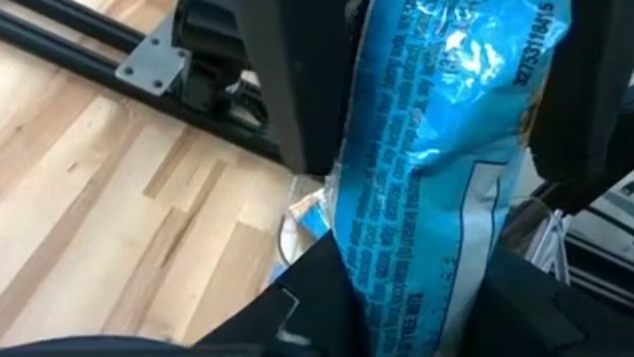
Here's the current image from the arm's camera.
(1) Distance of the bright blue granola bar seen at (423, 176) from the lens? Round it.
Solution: 7 cm.
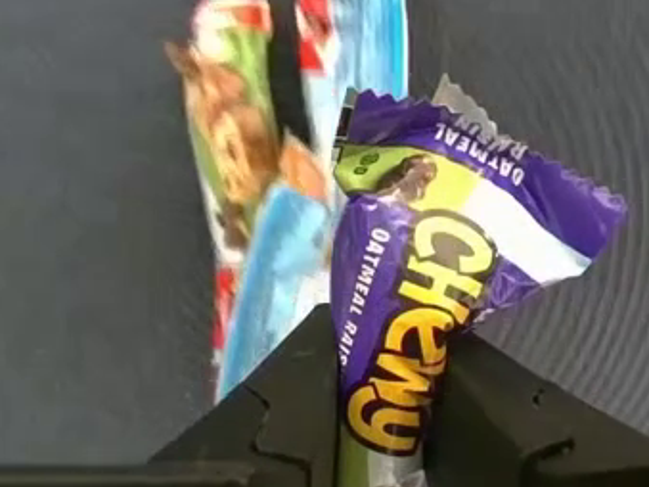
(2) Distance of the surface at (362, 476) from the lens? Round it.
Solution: 9 cm.
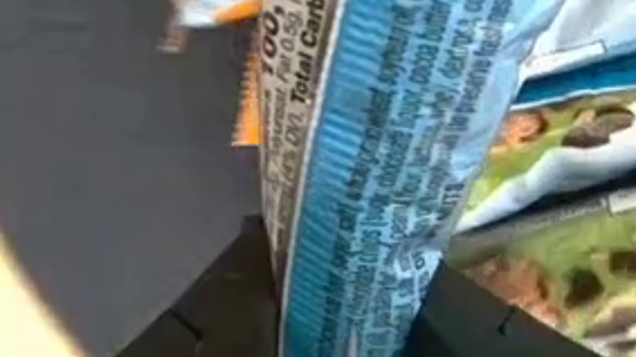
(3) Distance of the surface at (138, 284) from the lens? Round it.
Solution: 21 cm.
